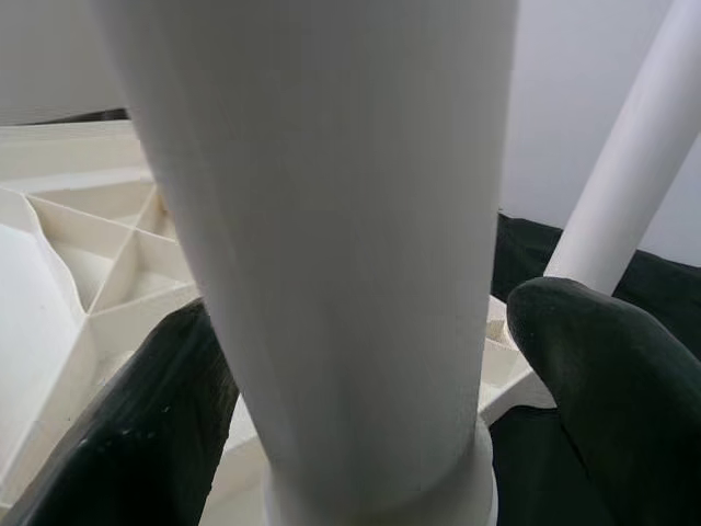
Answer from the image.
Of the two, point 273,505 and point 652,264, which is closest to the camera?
Point 273,505.
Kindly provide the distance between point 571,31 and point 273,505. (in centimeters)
Approx. 47.3 centimetres.
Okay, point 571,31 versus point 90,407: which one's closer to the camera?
Point 90,407.
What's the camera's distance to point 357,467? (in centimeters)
Approx. 6.7 centimetres.
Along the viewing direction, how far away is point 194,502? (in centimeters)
Approx. 6.6 centimetres.
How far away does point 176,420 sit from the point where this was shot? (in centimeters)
Approx. 6.1 centimetres.
